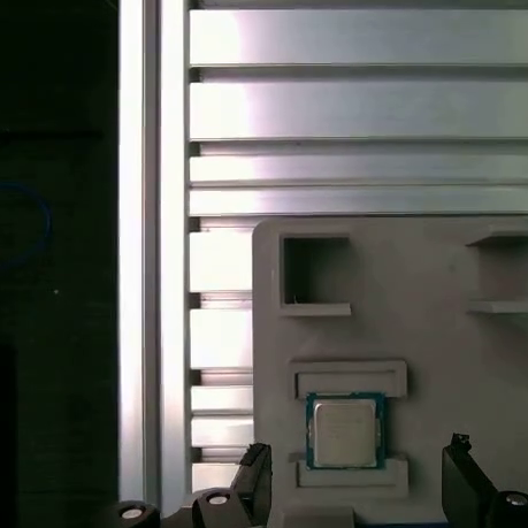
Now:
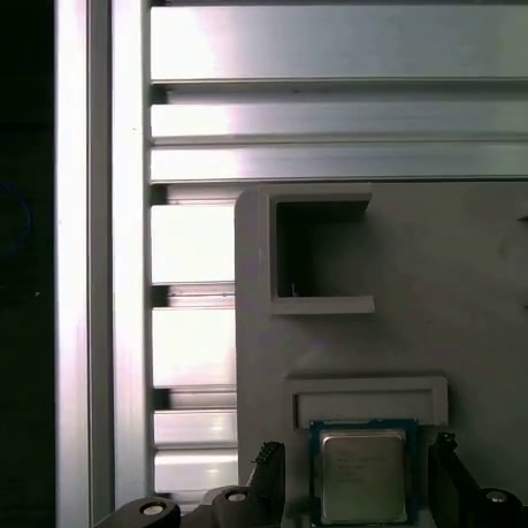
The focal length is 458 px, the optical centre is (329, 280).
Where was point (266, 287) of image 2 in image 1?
[276, 297]
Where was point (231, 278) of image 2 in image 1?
[249, 288]
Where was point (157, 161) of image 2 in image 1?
[194, 199]
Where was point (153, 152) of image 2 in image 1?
[191, 192]
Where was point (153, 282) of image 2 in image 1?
[190, 290]
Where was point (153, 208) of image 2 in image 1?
[191, 235]
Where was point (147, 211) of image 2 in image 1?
[187, 237]
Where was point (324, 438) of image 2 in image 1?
[317, 405]
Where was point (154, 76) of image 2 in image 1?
[192, 135]
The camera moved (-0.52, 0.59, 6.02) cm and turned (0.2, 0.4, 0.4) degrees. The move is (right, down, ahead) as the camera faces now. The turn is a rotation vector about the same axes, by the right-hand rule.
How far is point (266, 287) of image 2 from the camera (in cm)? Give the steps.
Same point in image 1: (276, 297)
Lens distortion: small
With the camera's turn undone = (276, 297) rotated by (-0.2, -0.4, -0.4) degrees = (273, 299)
Shift in y = 299 − 287 = 12 px
Pixels from centre = 299 − 280 = 19 px
Depth = (focal length × move down − pixels from centre × move ahead) / shift = (458 × 0.59 − 19 × 6.02) / 12 = (270.22 − 114.38) / 12 = 155.84 / 12 = 13.0 cm
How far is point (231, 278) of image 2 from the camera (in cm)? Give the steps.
Same point in image 1: (249, 288)
Lens distortion: small
With the camera's turn undone = (249, 288) rotated by (-0.2, -0.4, -0.4) degrees = (246, 290)
Shift in x = 246 − 231 = 15 px
Pixels from centre = 246 − 329 = -83 px
Depth = (focal length × move right − pixels from centre × move ahead) / shift = (458 × (-0.52) − (-83) × 6.02) / 15 = (-238.16 − (-499.66)) / 15 = 261.5 / 15 = 17.4 cm
